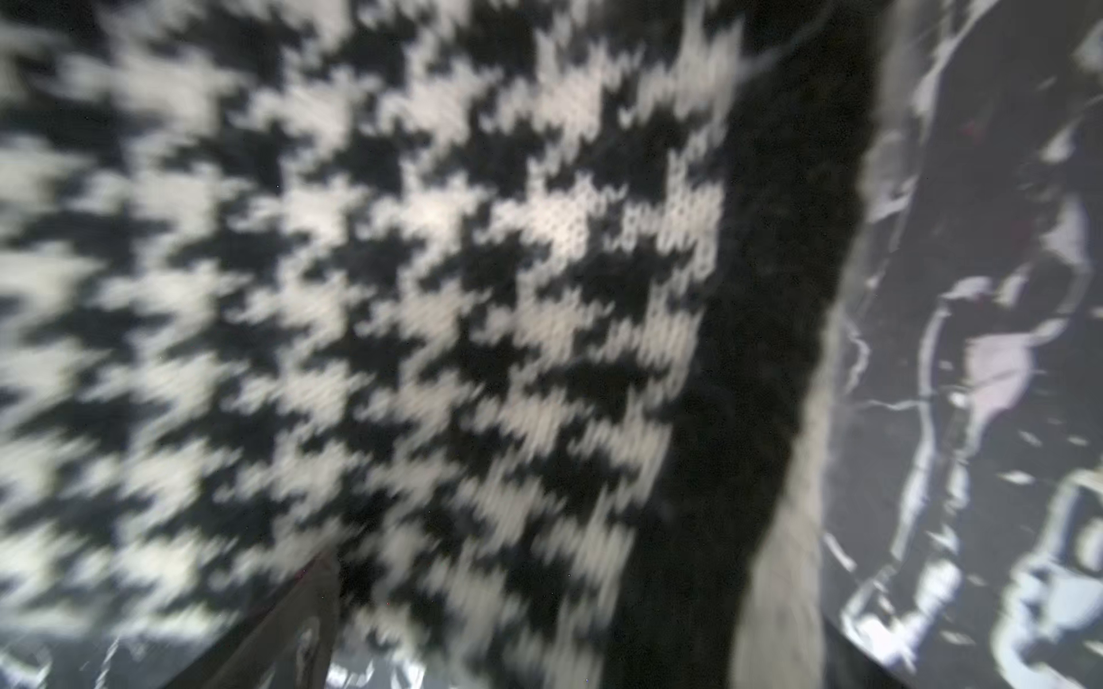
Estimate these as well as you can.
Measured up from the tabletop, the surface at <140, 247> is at 20 millimetres.
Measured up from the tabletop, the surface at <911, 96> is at 0 millimetres.
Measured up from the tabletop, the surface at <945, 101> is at 0 millimetres.
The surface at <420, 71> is 15 millimetres above the tabletop.
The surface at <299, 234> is 16 millimetres above the tabletop.
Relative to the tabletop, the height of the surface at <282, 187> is 17 millimetres.
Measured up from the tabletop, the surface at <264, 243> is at 17 millimetres.
